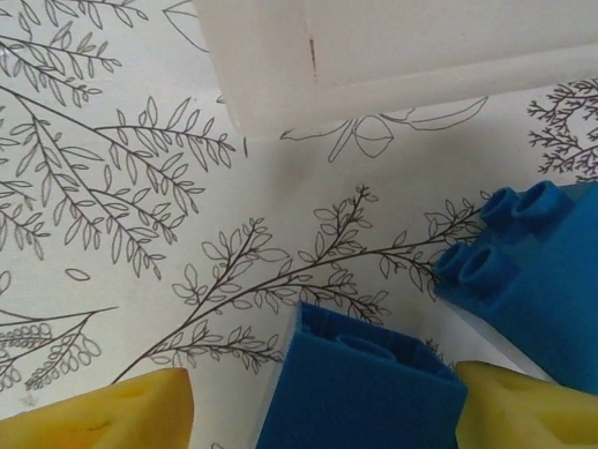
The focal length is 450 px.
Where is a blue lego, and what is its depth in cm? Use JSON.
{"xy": [349, 420], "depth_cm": 7.6}
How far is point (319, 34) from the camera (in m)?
0.07
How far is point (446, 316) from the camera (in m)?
0.11
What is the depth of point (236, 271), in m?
0.11
